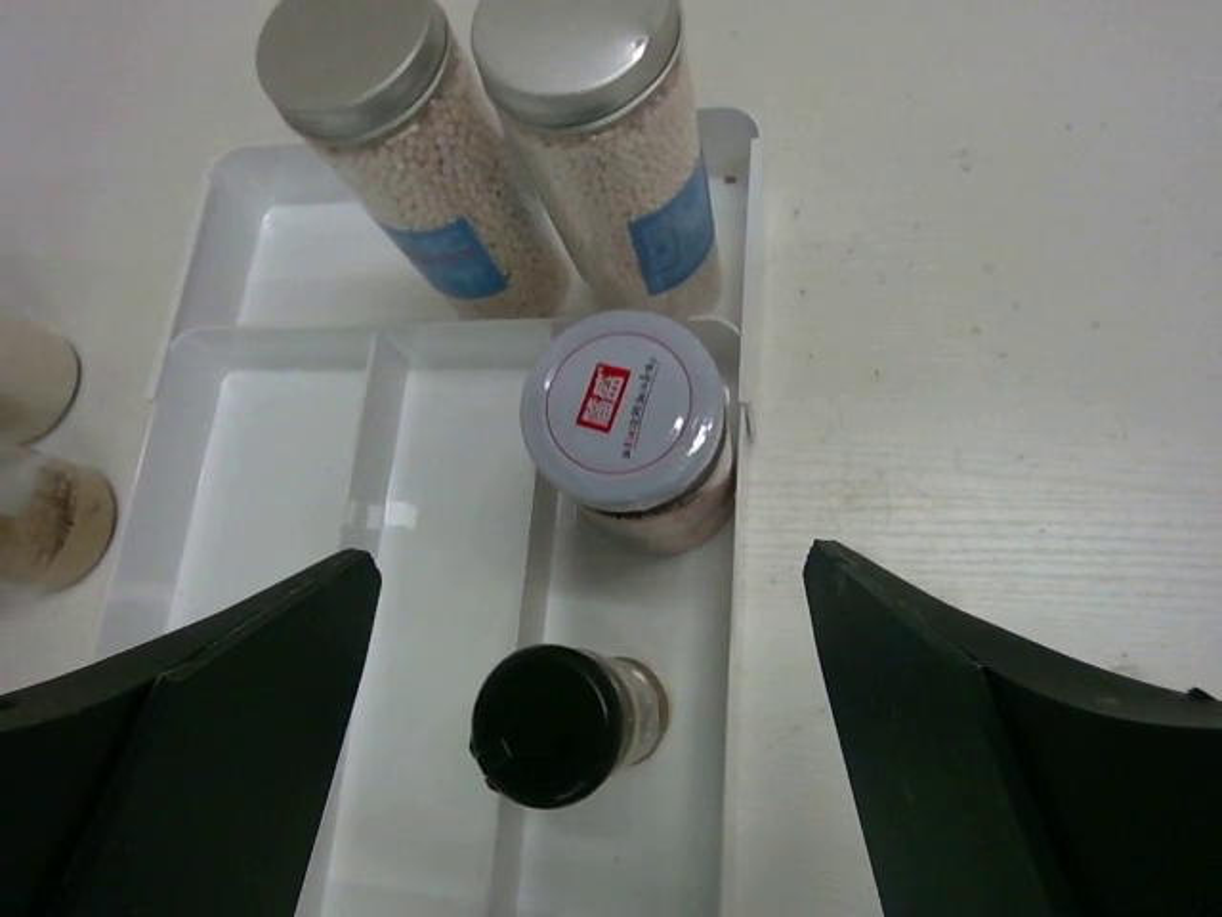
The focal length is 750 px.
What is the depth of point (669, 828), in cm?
27.6
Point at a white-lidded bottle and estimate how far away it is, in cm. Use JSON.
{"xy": [629, 405], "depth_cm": 22.3}
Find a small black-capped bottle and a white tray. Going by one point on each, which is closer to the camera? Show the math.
Small black-capped bottle: pixel (550, 721), depth ≈ 19.2 cm
White tray: pixel (249, 339), depth ≈ 35.1 cm
Compare the depths: 19.2 < 35.1
Closer: small black-capped bottle
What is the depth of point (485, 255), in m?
0.290
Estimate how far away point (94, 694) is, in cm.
7.8
